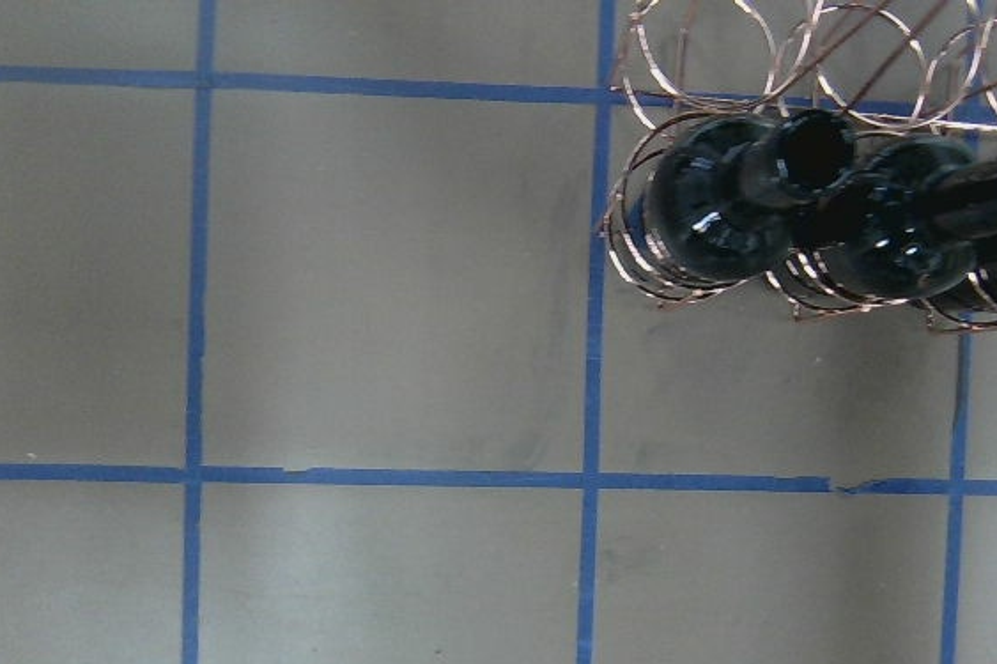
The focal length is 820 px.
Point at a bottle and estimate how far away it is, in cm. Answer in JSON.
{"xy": [725, 193], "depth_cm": 32.5}
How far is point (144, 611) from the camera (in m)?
0.504
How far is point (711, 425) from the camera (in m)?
0.520
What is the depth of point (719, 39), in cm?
50.9
